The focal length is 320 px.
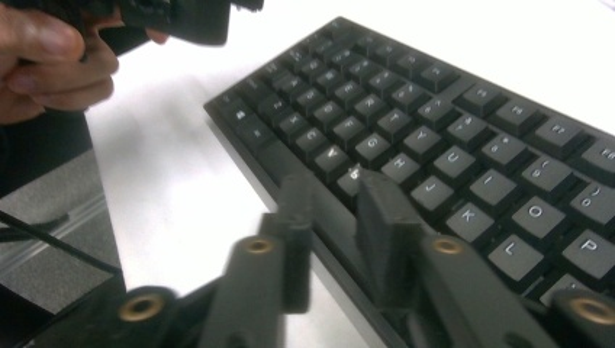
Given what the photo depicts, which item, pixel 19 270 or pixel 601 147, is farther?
pixel 19 270

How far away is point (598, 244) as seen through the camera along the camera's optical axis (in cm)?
10.7

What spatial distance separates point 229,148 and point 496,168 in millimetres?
155

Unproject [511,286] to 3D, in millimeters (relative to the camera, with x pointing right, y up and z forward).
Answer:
(71, -39, 109)

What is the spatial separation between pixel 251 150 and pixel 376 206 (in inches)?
4.55

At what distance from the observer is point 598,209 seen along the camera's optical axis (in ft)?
0.372

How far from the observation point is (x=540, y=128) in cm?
13.8

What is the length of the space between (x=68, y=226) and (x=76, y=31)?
3.998ft

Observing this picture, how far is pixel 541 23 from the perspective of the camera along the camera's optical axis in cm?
21.3

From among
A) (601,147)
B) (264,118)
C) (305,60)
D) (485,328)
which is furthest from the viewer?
(305,60)

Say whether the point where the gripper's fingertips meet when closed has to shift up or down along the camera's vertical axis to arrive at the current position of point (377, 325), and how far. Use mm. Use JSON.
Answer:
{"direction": "down", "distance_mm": 49}

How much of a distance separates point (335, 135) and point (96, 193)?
128.3 cm

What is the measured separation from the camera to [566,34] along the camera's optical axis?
0.202 meters

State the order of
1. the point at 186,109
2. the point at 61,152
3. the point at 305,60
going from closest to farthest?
1. the point at 305,60
2. the point at 186,109
3. the point at 61,152

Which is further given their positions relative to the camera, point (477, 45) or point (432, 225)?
point (477, 45)

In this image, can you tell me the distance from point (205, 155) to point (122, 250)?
76 mm

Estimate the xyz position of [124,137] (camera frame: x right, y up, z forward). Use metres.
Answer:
(-0.146, 0.029, 0.250)

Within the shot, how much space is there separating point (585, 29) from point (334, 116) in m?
0.174

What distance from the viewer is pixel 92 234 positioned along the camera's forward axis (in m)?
1.055

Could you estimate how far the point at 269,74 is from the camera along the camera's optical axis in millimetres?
219

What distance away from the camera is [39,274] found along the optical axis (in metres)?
1.044

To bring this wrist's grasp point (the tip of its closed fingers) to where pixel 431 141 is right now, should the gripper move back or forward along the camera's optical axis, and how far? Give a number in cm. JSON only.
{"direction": "forward", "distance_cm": 3.7}

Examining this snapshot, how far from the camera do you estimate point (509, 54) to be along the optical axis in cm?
20.3

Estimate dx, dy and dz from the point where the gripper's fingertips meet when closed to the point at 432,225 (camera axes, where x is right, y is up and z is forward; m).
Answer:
(0.043, -0.015, 0.017)

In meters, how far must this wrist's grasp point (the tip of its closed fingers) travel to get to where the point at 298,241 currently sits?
0.047

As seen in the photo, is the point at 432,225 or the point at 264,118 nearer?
the point at 432,225

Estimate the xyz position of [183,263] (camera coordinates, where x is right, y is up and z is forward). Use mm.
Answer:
(-66, -48, 169)
